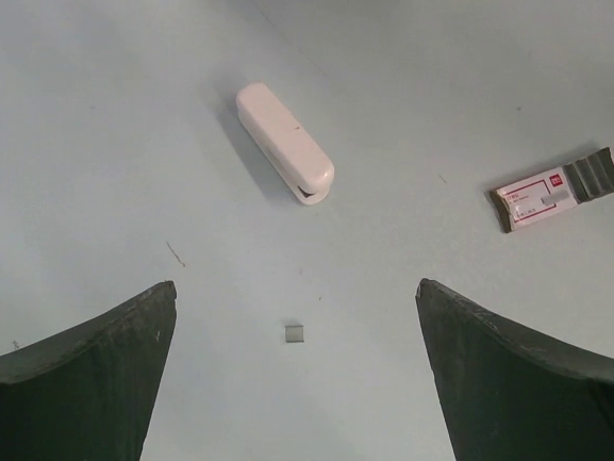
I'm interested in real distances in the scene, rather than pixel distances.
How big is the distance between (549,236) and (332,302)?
0.205m

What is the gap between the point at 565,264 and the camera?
0.370 metres

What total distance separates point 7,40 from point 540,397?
447 mm

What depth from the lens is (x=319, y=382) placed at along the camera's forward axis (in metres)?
0.330

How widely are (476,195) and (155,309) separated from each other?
31.9 centimetres

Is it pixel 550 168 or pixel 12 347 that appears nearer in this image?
pixel 12 347

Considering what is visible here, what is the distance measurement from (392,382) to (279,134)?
216 mm

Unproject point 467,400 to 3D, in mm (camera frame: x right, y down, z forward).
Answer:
(43, 46, 111)

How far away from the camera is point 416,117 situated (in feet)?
1.239

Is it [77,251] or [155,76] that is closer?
[77,251]

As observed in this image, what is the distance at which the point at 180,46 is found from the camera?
0.364m

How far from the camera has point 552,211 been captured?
1.207ft

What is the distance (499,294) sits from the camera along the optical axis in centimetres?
35.9

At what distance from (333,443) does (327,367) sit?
58 millimetres

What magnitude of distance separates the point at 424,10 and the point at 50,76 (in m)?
0.342

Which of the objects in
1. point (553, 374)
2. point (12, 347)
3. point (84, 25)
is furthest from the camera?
point (84, 25)

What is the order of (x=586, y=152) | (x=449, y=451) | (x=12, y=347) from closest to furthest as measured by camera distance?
(x=12, y=347) → (x=449, y=451) → (x=586, y=152)

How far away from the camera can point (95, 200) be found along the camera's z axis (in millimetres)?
334

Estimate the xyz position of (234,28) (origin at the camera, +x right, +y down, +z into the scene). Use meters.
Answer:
(-0.065, -0.181, 0.373)

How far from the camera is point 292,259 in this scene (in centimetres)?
34.3

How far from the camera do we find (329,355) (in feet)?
1.096

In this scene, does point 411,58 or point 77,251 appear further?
point 411,58

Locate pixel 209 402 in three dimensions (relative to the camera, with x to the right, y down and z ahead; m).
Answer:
(-0.076, 0.134, 0.317)
